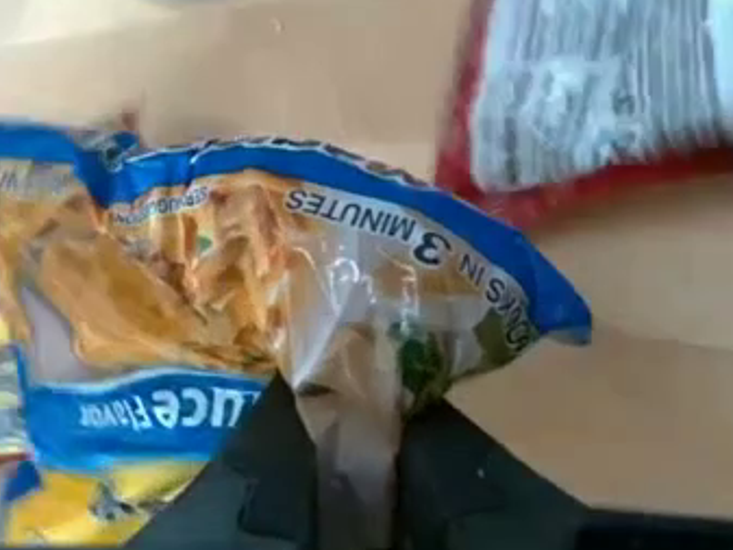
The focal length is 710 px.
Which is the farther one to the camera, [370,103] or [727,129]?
[370,103]

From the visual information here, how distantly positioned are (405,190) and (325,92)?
0.423 feet

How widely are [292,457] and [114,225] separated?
0.196 feet

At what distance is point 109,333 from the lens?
0.115 metres

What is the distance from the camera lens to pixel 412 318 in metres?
0.091

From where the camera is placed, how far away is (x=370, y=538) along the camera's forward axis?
8.2cm

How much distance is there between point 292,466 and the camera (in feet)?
0.230

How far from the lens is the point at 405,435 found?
8.0cm

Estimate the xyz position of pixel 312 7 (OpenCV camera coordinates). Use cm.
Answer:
(-1.8, -8.5, 22.4)

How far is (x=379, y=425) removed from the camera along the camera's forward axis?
0.082 metres

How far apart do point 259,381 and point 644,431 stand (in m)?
0.102

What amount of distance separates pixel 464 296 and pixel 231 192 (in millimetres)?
35

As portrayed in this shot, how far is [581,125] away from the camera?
153 mm

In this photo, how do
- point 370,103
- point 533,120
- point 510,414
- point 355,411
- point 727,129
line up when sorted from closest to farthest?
point 355,411
point 727,129
point 533,120
point 510,414
point 370,103

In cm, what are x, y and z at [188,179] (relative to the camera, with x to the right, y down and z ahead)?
(-2.7, -1.5, 10.5)

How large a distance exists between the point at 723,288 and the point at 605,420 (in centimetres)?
3.8

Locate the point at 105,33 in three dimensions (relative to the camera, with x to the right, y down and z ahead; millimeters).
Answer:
(-105, -98, 272)

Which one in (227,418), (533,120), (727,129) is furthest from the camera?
(533,120)

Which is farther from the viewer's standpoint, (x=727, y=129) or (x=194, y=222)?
(x=727, y=129)

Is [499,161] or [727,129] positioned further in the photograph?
[499,161]

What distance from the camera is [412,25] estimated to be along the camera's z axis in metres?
0.207

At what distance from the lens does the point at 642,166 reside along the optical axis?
150 mm
